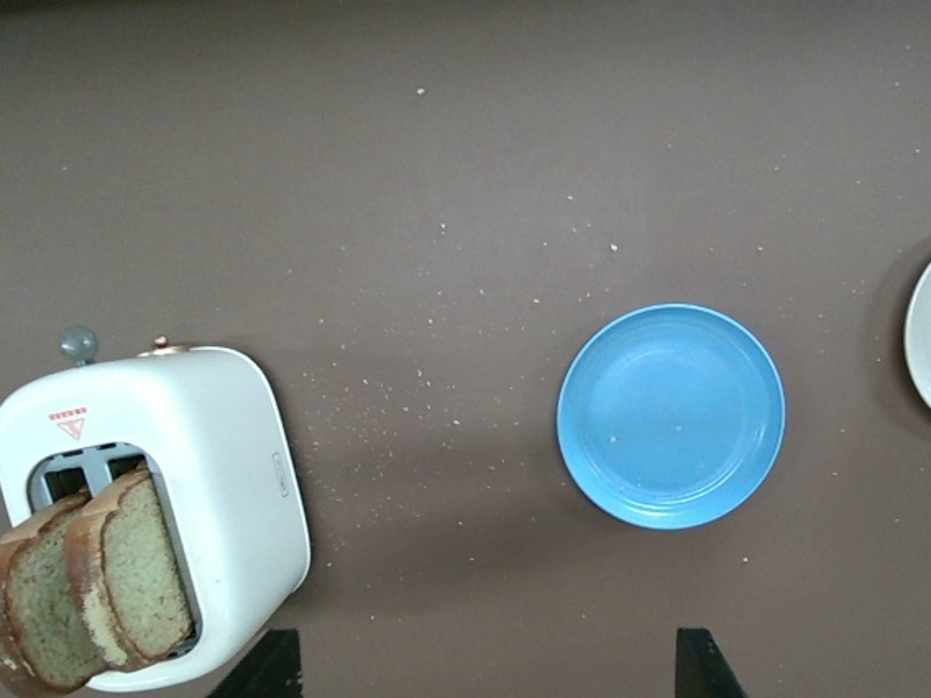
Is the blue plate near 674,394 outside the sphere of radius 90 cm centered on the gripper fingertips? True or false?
False.
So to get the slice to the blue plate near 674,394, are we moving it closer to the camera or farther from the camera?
Farther.
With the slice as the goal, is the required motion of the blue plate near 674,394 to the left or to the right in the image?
Left.
